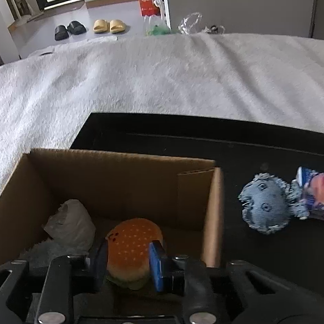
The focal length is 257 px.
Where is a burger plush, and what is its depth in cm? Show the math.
Location: (133, 249)
Edges: (118, 285), (142, 218)
Apparent size = √((142 - 118)² + (285 - 218)²) = 71 px
Actual size ≈ 5.4 cm
Depth = focal length · actual size / apparent size = 257 · 5.4 / 71 = 19.5 cm
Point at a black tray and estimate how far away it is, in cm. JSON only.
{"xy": [276, 149], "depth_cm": 25.0}
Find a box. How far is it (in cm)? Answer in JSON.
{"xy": [121, 176], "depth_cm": 17.7}
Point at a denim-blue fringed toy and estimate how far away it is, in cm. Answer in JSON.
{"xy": [264, 209], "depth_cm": 20.1}
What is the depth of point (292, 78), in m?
0.327
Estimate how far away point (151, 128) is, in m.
0.290
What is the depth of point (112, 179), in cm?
18.2
